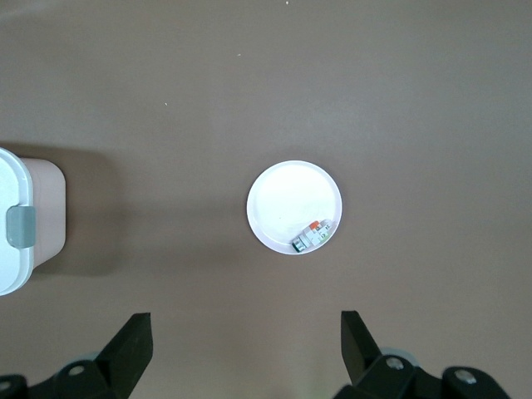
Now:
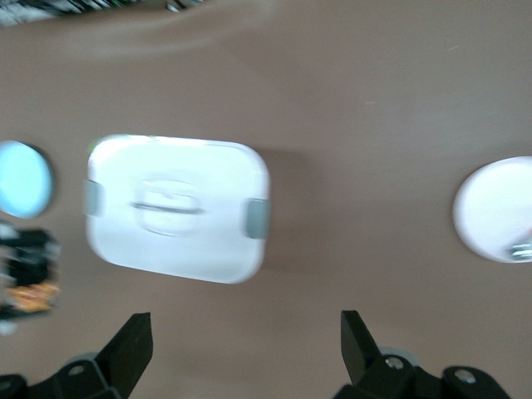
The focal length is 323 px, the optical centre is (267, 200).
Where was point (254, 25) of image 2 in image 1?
[38, 9]
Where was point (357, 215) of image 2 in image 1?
[159, 215]
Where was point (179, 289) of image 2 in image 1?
out of view
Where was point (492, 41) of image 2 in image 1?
[273, 50]
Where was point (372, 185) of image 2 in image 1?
[172, 186]
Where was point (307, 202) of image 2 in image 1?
[110, 203]
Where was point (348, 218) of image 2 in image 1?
[151, 218]
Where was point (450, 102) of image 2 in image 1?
[239, 106]
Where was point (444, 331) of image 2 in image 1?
[244, 319]
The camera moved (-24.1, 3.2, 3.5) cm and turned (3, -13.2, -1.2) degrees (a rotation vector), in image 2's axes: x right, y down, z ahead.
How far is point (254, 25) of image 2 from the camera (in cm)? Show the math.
Same point in image 1: (38, 9)
Lens distortion: small
Corrected for the turn = (38, 9) rotated by (-3, 13.2, 1.2) degrees = (143, 48)
Disparity in x = 143 - 254 = -111 px
Pixels from centre = 143 - 267 = -124 px
Depth = (focal length * move right - pixels from centre * move ahead) / disparity = (323 * (-24.1) - (-124) * 3.5) / (-111) = (-7784.3 - (-434)) / (-111) = -7350.3 / (-111) = 66.2 cm
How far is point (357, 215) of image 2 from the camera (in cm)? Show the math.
Same point in image 1: (159, 215)
Lens distortion: small
Corrected for the turn = (159, 215) rotated by (-3, 13.2, 1.2) degrees = (236, 230)
Disparity in x = 236 - 357 = -121 px
Pixels from centre = 236 - 267 = -31 px
Depth = (focal length * move right - pixels from centre * move ahead) / disparity = (323 * (-24.1) - (-31) * 3.5) / (-121) = (-7784.3 - (-108.5)) / (-121) = -7675.8 / (-121) = 63.4 cm
